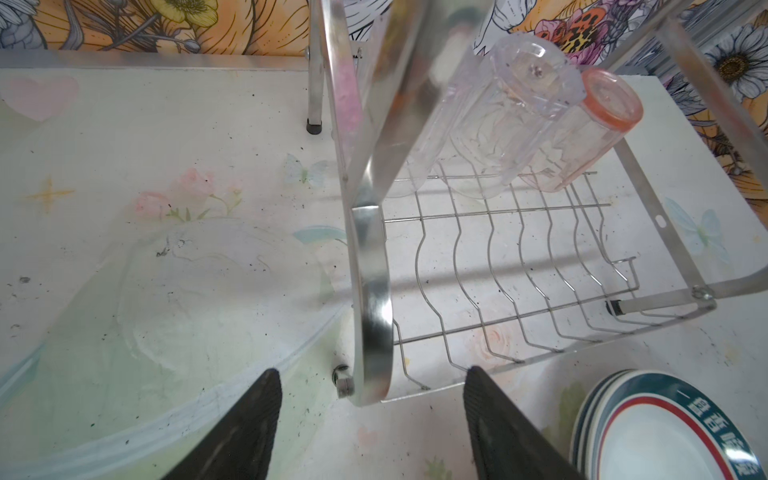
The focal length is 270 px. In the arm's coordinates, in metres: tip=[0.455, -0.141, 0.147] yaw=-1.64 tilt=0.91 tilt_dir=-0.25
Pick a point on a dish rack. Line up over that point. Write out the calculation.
Dish rack: pixel (390, 125)
Going straight down, the gripper lands at: (369, 385)
Offset right in the picture ≈ -0.009 m, after correcting for the viewing angle (in raw pixels, the point is right of the landing spot)
Offset up in the picture ≈ 0.057 m
Picture right, in the arm's axes = (cos(yaw), sin(yaw)) = (cos(-1.64), sin(-1.64)) = (-0.069, -0.998)
Picture up, in the arm's axes = (-sin(yaw), cos(yaw)) = (0.998, -0.069)
Move = offset right × picture right + offset up × picture up = -0.009 × (-0.069, -0.998) + 0.057 × (0.998, -0.069) = (0.058, 0.005) m
New position = tip + move = (0.455, -0.141) + (0.058, 0.005) = (0.513, -0.136) m
Distance to move = √(0.058² + 0.005²) = 0.058 m
Lined up already (within 0.02 m)? 0.058 ≥ 0.02, so no
